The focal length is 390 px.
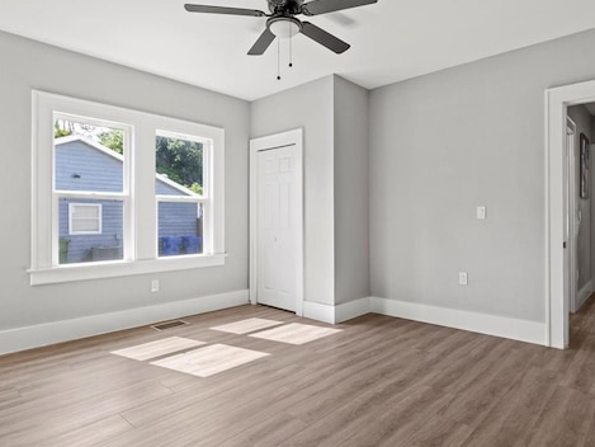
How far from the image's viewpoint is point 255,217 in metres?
5.32

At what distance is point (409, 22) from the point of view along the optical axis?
317cm

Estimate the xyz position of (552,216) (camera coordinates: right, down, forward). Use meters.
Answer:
(2.28, -0.06, 3.40)

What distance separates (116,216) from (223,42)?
2.13m

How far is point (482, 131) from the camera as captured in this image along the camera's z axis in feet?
12.7

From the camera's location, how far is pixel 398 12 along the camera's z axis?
3.02 metres

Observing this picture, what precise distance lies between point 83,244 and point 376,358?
305 cm

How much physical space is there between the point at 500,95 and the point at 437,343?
8.09 ft

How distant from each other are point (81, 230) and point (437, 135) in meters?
3.83

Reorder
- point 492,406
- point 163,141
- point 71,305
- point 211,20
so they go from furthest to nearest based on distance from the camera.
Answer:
point 163,141, point 71,305, point 211,20, point 492,406

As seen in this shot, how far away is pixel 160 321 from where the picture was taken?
4.48m

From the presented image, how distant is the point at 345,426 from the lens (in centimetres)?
220

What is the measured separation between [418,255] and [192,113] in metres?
3.17

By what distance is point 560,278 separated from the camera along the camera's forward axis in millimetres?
3351

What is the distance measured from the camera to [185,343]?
12.2 feet

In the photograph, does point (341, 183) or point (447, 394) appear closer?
point (447, 394)

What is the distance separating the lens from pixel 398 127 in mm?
4561

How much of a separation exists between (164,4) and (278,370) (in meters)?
2.88

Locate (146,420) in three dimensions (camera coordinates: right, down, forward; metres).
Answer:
(-0.87, 1.14, 2.32)

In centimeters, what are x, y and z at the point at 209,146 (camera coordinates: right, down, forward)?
(-111, -98, 509)

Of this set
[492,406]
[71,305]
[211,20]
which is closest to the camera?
[492,406]

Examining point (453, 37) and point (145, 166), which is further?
point (145, 166)
